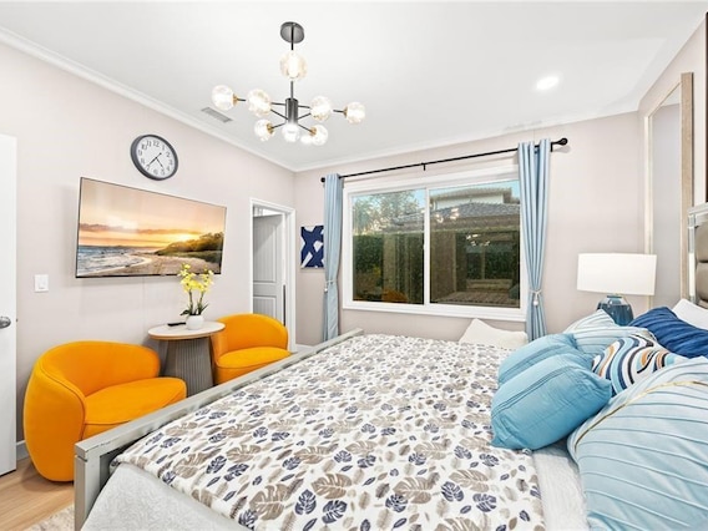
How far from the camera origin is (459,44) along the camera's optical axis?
218 cm

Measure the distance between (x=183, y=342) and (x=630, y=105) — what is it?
451cm

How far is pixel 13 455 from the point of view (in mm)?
1998

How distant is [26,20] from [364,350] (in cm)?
307

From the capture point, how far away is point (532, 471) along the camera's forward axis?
1018mm

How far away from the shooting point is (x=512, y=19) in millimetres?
1960

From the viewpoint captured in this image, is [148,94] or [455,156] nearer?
[148,94]

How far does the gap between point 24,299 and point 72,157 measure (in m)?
1.10

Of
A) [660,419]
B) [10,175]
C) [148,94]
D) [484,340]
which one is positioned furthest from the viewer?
[484,340]

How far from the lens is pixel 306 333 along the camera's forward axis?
15.4 ft

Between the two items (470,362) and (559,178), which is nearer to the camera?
(470,362)

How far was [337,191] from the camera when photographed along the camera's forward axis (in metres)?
4.32

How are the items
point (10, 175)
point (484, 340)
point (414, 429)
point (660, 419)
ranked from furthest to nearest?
point (484, 340) → point (10, 175) → point (414, 429) → point (660, 419)

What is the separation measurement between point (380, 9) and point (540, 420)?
2222 millimetres

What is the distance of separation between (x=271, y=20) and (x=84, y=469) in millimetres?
2406

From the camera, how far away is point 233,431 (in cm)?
124

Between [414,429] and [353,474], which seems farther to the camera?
[414,429]

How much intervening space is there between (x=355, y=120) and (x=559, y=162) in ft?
7.82

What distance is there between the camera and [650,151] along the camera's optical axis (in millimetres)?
2742

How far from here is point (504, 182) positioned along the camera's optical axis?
11.8 ft

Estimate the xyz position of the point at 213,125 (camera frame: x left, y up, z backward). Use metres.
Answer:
(1.51, 1.50, -3.39)

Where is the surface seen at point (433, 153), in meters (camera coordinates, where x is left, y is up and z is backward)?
(-0.94, 1.34, -3.85)

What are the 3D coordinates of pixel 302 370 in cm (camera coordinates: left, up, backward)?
(33, -66, -198)
